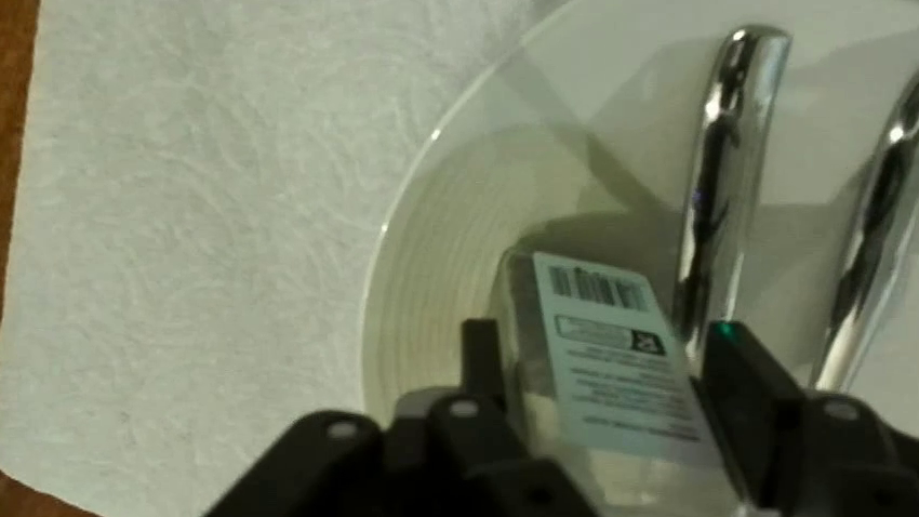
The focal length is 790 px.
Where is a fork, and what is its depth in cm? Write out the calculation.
Position in the image: (893, 210)
Opposite edges: (853, 219), (909, 239)
Size in pixels = sqrt((909 - 853)^2 + (239 - 219)^2) = 59 px
True size: about 1.5 cm
Distance = focal length * true size / size in pixels = 790 * 1.5 / 59 = 20.1 cm
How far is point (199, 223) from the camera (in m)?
0.227
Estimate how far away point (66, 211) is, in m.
0.231
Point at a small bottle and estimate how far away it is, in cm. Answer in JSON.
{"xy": [623, 358], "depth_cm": 16.3}
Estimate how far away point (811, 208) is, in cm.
20.2
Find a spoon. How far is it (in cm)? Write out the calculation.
Position in the image: (731, 174)
Opposite edges: (691, 183), (757, 197)
Size in pixels = sqrt((757 - 691)^2 + (197 - 183)^2) = 67 px
True size: about 1.7 cm
Distance = focal length * true size / size in pixels = 790 * 1.7 / 67 = 20.0 cm
